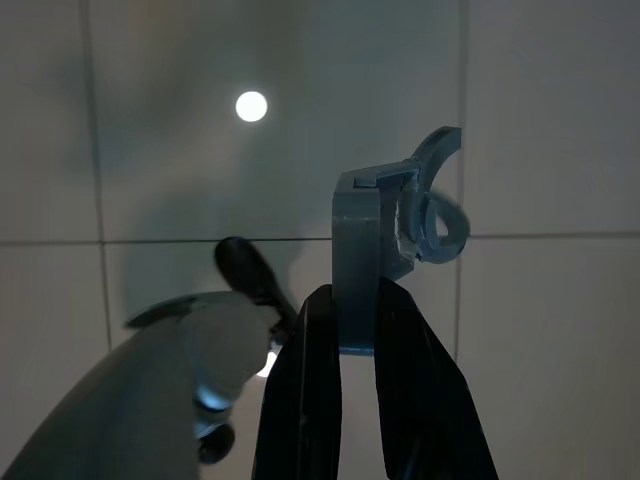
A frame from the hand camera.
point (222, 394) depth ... 0.299 m
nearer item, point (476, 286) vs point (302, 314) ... point (302, 314)
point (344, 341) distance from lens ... 0.100 m
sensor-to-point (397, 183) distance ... 0.125 m
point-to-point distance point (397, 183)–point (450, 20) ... 0.610 m
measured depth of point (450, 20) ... 0.618 m
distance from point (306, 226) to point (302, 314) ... 0.532 m
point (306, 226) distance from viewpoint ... 0.623 m
